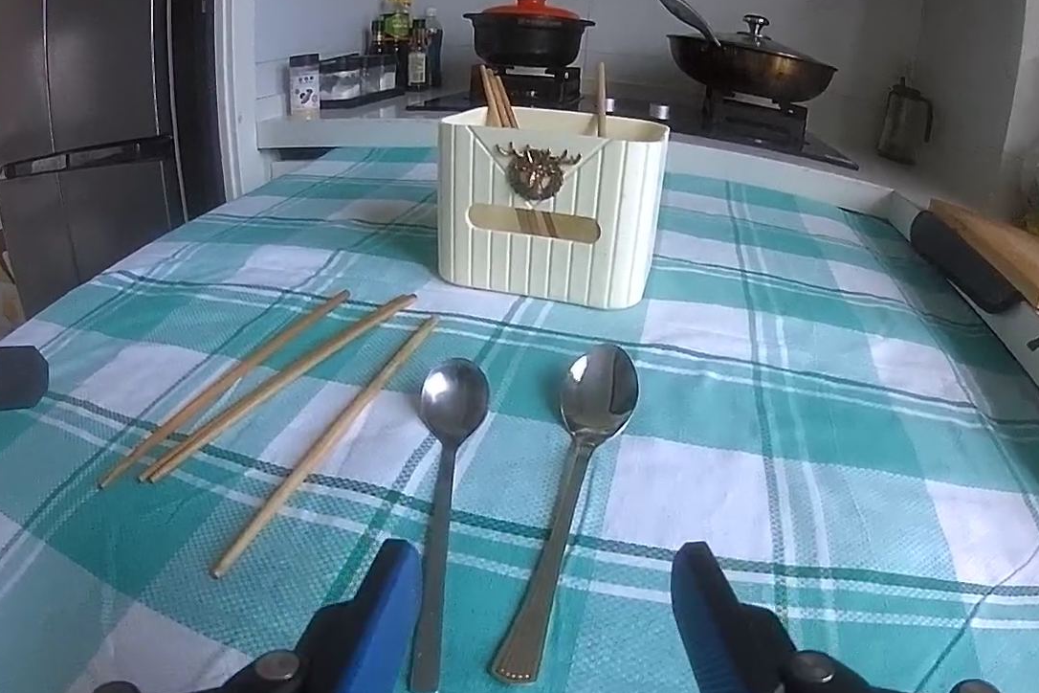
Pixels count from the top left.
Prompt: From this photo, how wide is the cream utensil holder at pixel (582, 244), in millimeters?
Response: 156 millimeters

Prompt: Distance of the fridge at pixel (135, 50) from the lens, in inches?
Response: 29.2 inches

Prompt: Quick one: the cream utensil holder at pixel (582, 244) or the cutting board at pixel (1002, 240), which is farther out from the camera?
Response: the cutting board

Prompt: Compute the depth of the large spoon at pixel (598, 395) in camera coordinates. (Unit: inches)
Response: 12.0 inches

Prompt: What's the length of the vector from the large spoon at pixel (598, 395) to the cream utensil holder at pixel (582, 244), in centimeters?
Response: 14.1 centimeters

